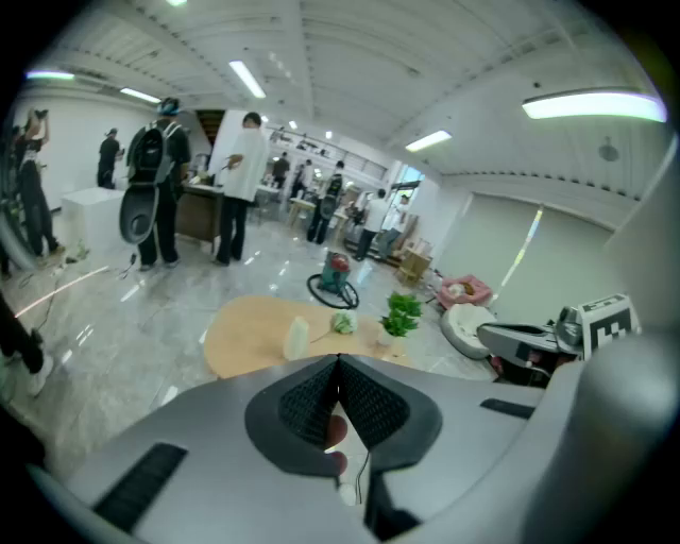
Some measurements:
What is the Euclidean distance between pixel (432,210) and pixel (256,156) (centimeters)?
That's roughly 405 centimeters.

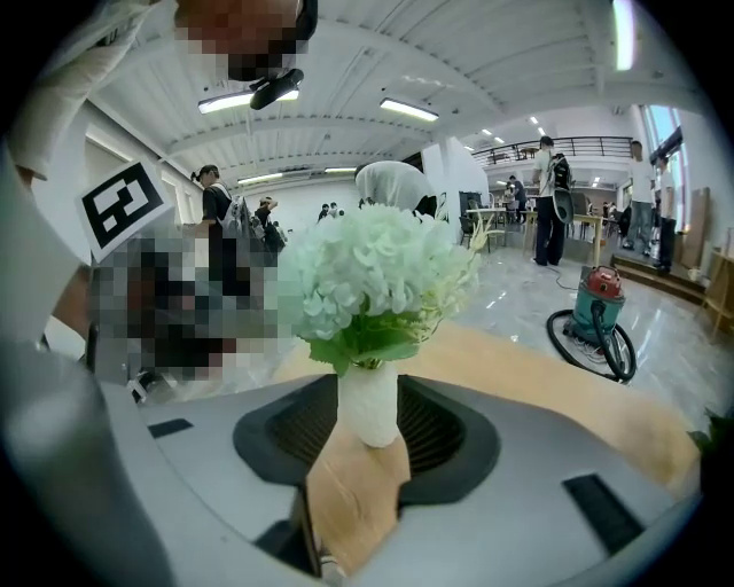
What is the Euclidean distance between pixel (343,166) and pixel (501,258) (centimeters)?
That's roughly 509 centimeters.

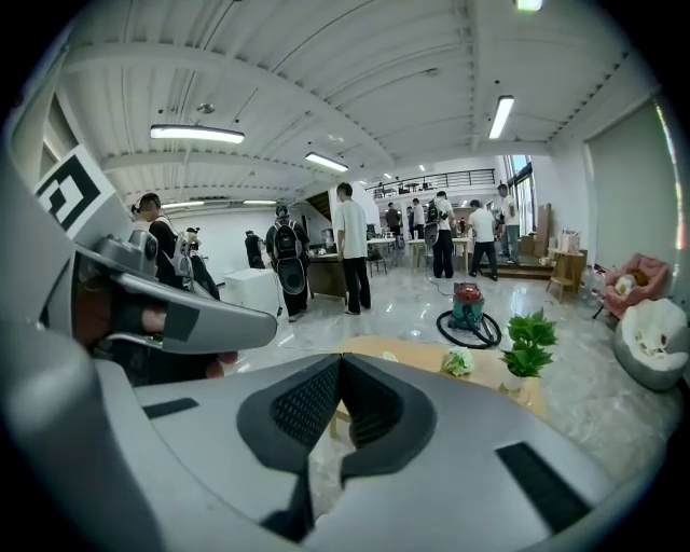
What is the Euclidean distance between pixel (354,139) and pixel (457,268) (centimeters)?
That's roughly 358 centimeters.

